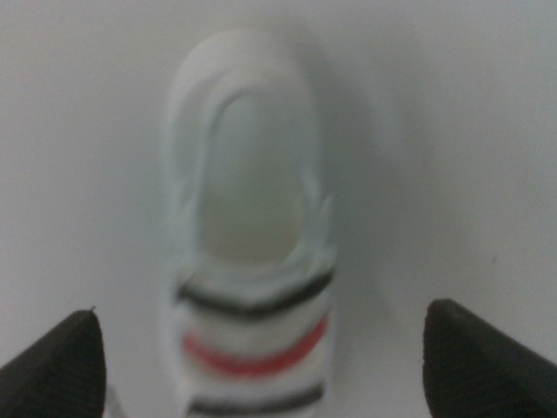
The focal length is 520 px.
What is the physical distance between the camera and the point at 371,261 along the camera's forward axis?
0.19 metres

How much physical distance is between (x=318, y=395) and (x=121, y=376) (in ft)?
0.23

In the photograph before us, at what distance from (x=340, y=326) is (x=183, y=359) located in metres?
0.06

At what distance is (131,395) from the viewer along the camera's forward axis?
0.616 ft

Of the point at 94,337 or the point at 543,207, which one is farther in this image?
the point at 543,207

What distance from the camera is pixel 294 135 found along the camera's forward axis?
6.86 inches

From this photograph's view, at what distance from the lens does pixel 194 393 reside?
16.7 centimetres

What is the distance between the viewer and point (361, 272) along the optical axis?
18.9 cm

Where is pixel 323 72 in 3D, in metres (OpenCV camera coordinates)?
(0.015, -0.045, 0.173)

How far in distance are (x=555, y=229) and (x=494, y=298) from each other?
0.108 ft

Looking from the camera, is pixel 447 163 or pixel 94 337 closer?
pixel 94 337

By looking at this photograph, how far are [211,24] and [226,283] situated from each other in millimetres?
82

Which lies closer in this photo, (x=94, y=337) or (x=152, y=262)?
(x=94, y=337)

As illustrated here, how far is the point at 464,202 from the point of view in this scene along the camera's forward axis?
0.618 ft

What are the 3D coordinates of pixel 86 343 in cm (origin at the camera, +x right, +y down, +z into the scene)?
(-3.9, 2.7, 10.5)

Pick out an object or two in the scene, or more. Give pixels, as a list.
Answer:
- shoe (250, 221)

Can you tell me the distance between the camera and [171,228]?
0.18 metres

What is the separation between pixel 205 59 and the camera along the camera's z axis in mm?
168
